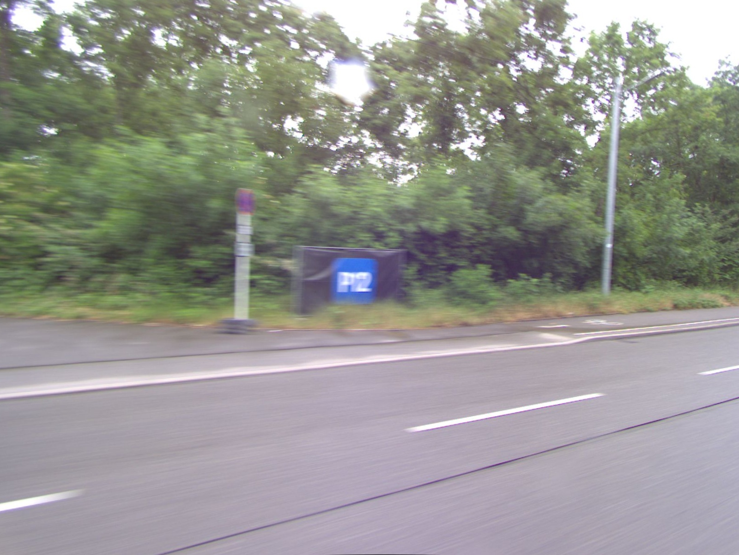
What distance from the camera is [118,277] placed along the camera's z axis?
508 inches

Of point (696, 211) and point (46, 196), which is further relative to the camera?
point (696, 211)

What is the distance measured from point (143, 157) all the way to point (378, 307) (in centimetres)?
666

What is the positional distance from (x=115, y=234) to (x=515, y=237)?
12495mm

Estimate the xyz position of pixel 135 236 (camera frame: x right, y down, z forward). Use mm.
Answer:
(-6650, -1127, 13186)

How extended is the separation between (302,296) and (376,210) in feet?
11.0

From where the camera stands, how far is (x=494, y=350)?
9.23 metres

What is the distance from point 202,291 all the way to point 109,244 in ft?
10.8

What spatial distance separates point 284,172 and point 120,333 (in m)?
8.17

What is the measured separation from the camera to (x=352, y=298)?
1268cm

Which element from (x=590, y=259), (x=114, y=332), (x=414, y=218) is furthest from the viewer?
(x=590, y=259)

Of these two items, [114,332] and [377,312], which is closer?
[114,332]

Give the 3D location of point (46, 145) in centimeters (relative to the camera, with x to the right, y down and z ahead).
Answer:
(-1185, -464, 1719)

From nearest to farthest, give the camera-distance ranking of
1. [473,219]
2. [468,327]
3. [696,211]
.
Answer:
[468,327] < [473,219] < [696,211]

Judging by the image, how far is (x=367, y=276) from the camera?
43.3 ft

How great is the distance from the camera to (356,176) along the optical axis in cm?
1436

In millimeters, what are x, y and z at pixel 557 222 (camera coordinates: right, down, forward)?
(6390, -1806, 15246)

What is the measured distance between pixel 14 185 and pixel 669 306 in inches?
948

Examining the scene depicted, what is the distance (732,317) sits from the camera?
53.6 ft

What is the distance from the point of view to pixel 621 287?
20198mm

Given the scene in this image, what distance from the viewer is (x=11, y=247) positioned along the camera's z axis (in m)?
13.0

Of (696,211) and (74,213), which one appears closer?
(74,213)

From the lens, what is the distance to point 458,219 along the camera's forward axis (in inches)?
568
